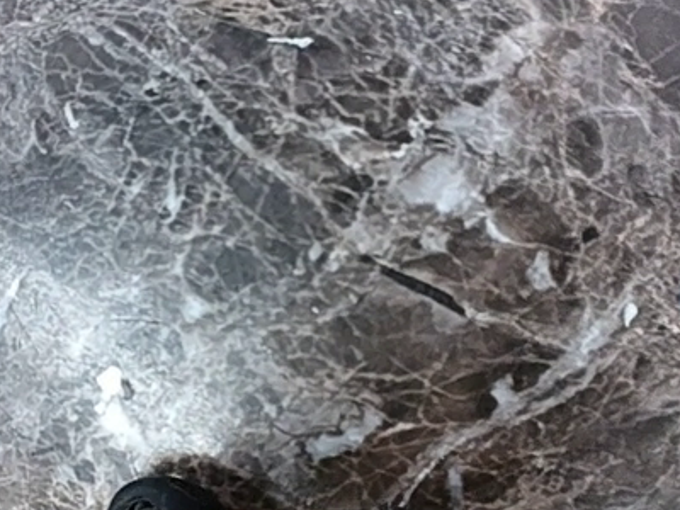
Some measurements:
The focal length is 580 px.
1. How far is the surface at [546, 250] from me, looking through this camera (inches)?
Around 4.0 in.
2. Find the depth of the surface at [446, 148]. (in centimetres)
Around 10.4 cm.
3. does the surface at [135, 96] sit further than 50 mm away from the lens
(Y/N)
Y.
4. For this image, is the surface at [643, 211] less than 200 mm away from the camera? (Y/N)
Y.
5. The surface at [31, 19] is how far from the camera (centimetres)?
Around 11.4 cm.
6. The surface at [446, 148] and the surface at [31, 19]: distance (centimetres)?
Around 9.8 cm.
